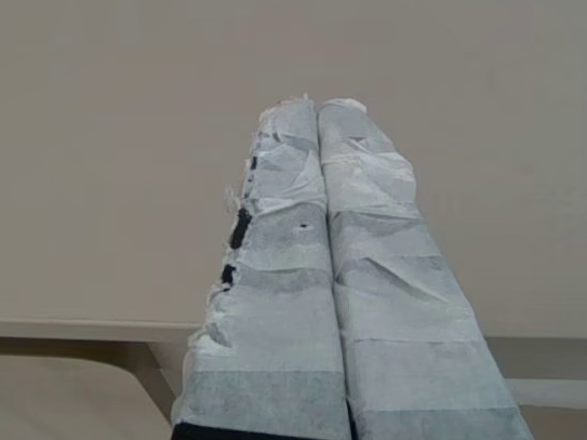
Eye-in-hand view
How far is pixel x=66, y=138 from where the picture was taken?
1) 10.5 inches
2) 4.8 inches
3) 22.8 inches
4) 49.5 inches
1
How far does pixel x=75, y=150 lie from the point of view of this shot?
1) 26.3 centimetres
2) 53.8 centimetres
1
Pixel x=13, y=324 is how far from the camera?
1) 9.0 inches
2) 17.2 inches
1
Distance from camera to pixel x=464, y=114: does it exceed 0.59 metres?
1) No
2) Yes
1
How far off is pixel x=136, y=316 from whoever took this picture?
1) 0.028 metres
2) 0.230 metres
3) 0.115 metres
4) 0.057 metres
2
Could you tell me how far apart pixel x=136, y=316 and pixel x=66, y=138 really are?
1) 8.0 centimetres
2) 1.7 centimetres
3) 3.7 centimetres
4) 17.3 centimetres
1
